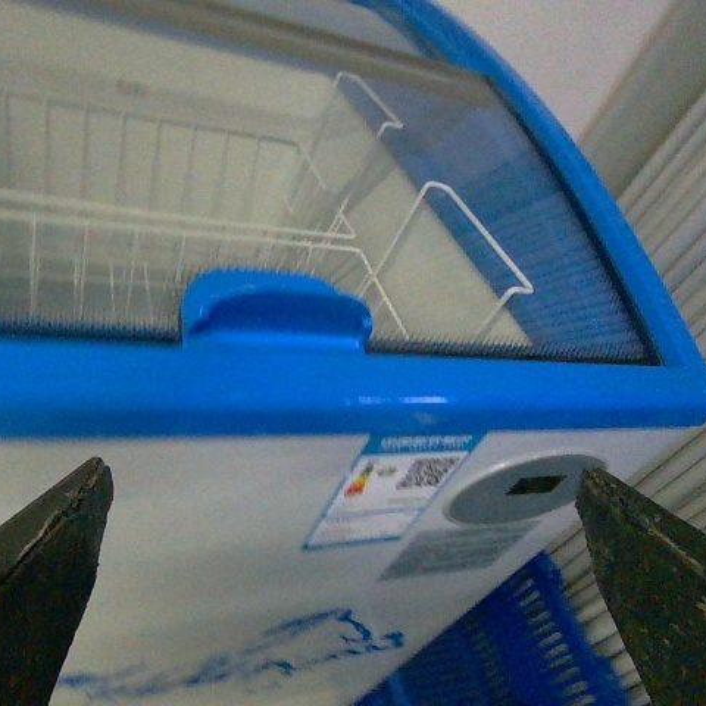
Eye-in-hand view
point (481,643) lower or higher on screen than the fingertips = lower
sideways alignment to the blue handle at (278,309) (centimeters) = 1.3 left
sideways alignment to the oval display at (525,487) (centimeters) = 12.4 right
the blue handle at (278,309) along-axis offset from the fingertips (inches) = 5.3
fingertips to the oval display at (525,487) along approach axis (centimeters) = 17.3
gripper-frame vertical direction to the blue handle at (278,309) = down
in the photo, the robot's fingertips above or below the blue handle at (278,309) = below
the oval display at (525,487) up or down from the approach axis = down
